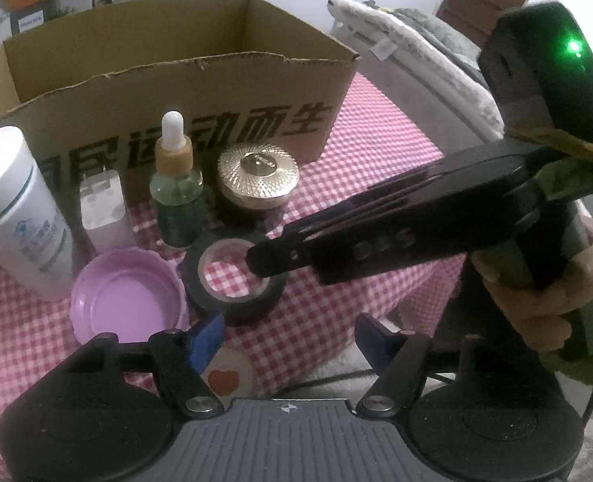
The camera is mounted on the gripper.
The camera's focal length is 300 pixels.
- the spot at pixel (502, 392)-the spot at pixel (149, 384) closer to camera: The spot at pixel (502, 392).
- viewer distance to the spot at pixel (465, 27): 2029 millimetres.
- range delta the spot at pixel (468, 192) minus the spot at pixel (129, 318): -77 millimetres.
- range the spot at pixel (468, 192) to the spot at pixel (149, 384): 171 millimetres.
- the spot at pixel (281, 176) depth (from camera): 190 millimetres.
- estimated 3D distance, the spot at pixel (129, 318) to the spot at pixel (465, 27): 3340 millimetres.
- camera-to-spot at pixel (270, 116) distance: 194 millimetres.
